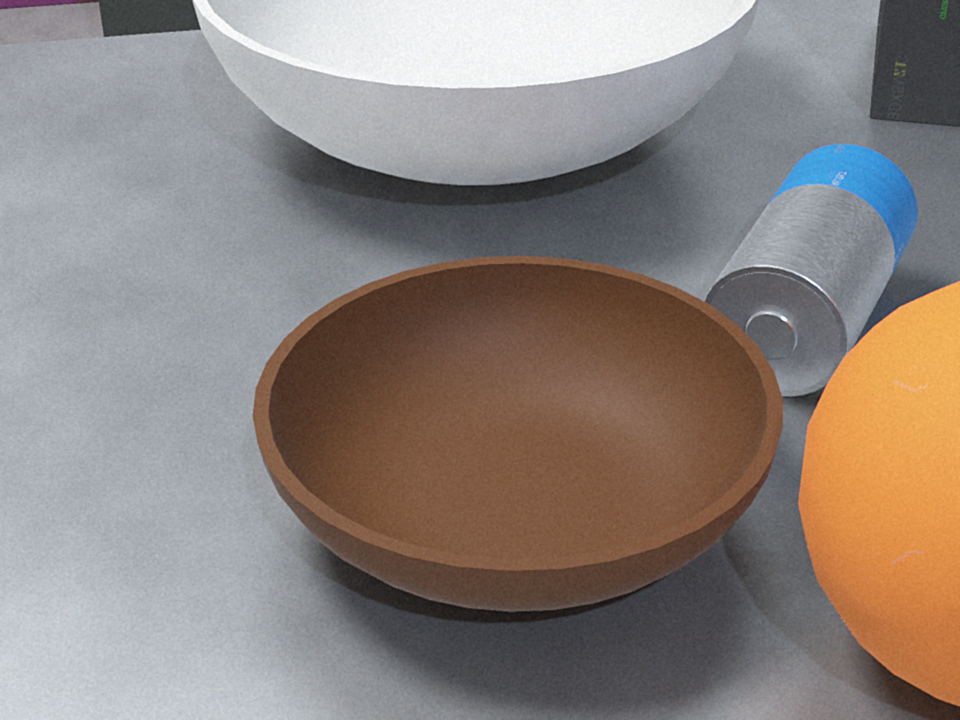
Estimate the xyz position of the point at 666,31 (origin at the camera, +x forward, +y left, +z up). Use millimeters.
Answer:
(493, -54, 95)

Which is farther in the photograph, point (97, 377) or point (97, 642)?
point (97, 377)

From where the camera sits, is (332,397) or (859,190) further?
(859,190)

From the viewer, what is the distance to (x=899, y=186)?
0.396m

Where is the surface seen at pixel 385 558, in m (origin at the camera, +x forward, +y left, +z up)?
(0.294, 0.016, -0.034)

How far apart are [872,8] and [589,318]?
23.2 cm

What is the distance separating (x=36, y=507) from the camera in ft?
1.138

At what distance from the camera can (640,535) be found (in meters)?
0.331

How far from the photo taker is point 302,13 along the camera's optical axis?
50.1 centimetres

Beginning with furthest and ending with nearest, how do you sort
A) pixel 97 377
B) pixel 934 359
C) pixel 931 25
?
pixel 931 25, pixel 97 377, pixel 934 359

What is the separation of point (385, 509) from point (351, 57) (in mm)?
205

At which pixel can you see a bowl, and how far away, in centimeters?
[475,50], 51.4 centimeters

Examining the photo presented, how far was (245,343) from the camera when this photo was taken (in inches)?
15.55

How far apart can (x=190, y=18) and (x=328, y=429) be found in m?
1.545

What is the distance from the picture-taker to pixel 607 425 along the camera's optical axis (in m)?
0.360

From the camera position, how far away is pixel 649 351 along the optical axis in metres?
0.363

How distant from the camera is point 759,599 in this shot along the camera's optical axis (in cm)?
32.2

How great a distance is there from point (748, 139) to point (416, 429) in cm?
16.5
